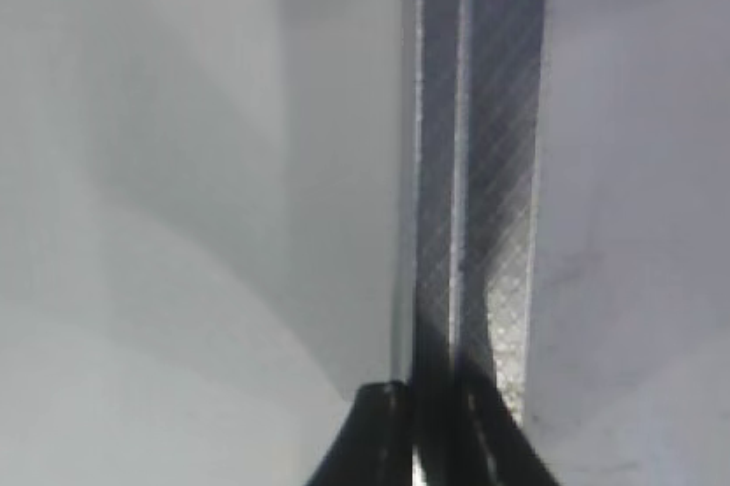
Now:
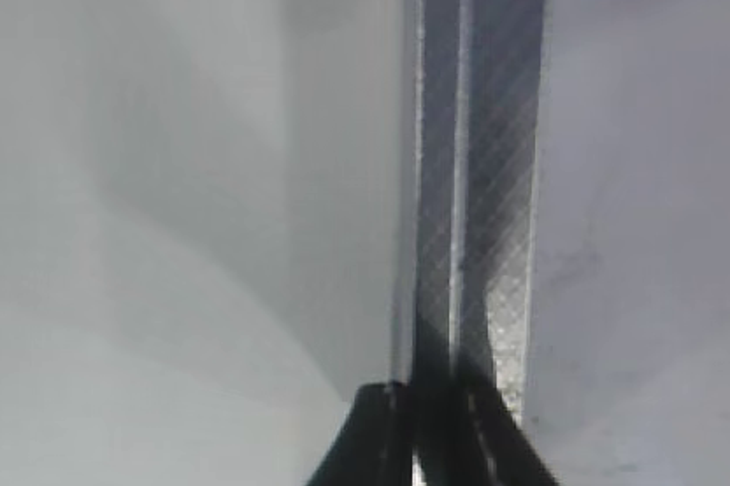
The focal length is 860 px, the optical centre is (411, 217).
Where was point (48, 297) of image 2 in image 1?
[44, 295]
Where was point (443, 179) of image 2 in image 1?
[443, 178]
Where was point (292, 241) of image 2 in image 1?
[290, 239]
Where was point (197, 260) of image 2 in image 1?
[194, 258]
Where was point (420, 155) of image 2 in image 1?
[420, 153]
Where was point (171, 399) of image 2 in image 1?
[168, 397]
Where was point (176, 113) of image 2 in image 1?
[173, 109]
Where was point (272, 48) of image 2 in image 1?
[270, 44]
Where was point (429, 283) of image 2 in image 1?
[428, 282]
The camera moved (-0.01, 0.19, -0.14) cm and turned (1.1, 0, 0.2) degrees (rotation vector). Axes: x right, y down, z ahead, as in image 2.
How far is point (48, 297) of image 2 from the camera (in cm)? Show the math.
Match in image 1: (44, 295)
Lens distortion: small
With the camera's turn undone = (44, 295) rotated by (-1.1, 0, -0.2) degrees = (44, 313)
Shift in y = 313 - 297 = 16 px
Pixels from centre = 313 - 217 = 96 px
Depth = (focal length * move down - pixels from centre * move ahead) / shift = (860 * 0.19 - 96 * (-0.14)) / 16 = (163.4 - (-13.44)) / 16 = 176.84 / 16 = 11.1 cm
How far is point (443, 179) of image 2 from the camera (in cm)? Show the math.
Match in image 1: (443, 178)
Lens distortion: small
With the camera's turn undone = (443, 178) rotated by (-1.1, 0, -0.2) degrees = (443, 194)
Shift in y = 194 - 179 = 15 px
Pixels from centre = 194 - 217 = -23 px
Depth = (focal length * move down - pixels from centre * move ahead) / shift = (860 * 0.19 - (-23) * (-0.14)) / 15 = (163.4 - 3.22) / 15 = 160.18 / 15 = 10.7 cm
